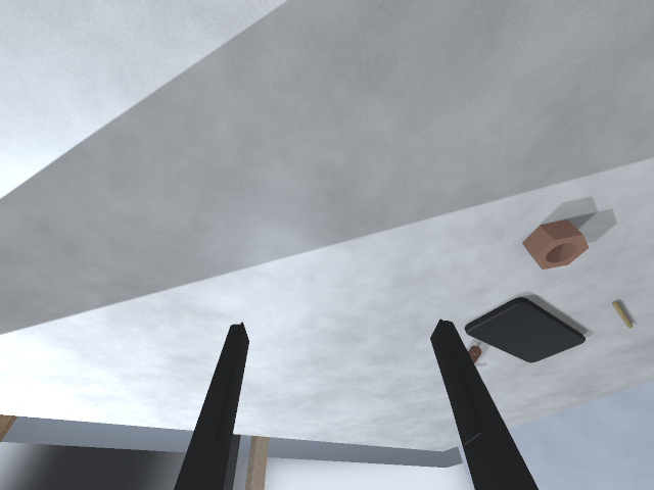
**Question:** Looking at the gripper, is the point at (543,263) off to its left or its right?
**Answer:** I'd say right.

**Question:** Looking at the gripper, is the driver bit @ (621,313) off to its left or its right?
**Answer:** I'd say right.

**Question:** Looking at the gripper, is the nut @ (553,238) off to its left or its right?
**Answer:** I'd say right.

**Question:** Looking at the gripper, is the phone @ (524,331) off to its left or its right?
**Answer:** I'd say right.

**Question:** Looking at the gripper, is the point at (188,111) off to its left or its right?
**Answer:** I'd say left.

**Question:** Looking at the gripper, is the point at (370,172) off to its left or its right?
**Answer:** I'd say right.

